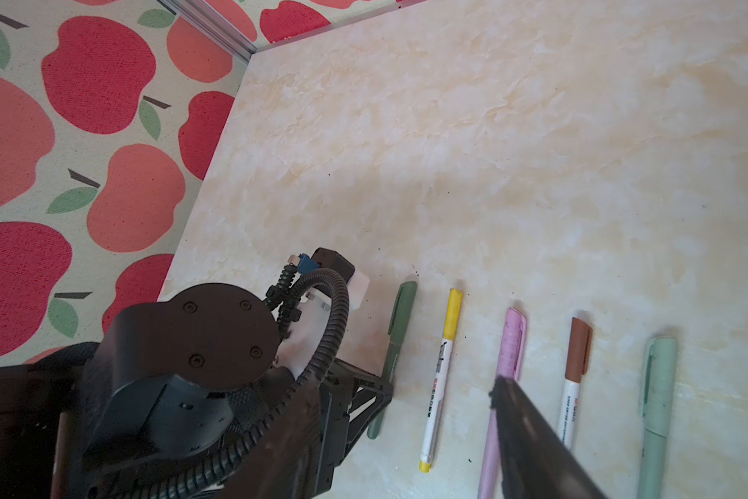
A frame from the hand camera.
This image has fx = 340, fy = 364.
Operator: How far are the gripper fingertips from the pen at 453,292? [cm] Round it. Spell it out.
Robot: Twenty-three centimetres.
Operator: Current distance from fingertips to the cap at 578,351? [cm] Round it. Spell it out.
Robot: Twenty-one centimetres.
